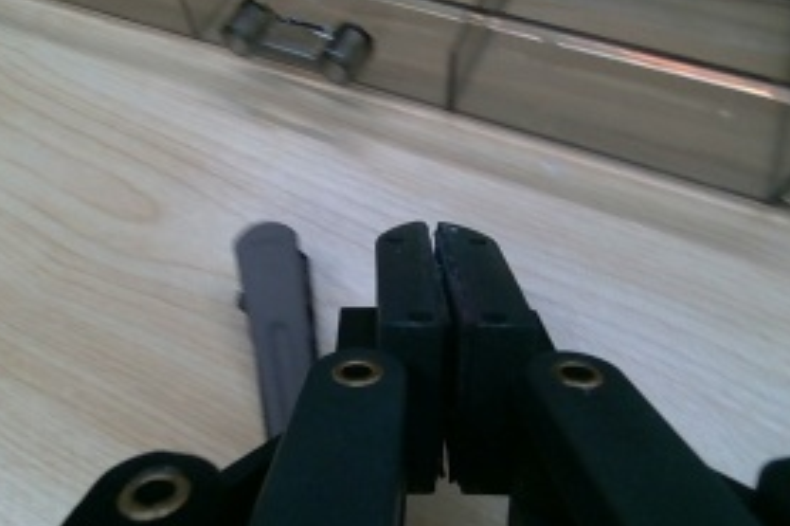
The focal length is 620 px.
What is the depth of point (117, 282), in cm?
12.7
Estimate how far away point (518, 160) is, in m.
0.138
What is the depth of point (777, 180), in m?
0.124
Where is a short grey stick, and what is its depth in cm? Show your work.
Position in the image: (277, 319)
Endpoints: (250, 331), (313, 325)
Size in the image = sqrt((313 - 250)^2 + (331 - 325)^2) = 63 px
Real size: about 1.1 cm
Distance = focal length * real size / size in the image = 620 * 1.1 / 63 = 10.8 cm
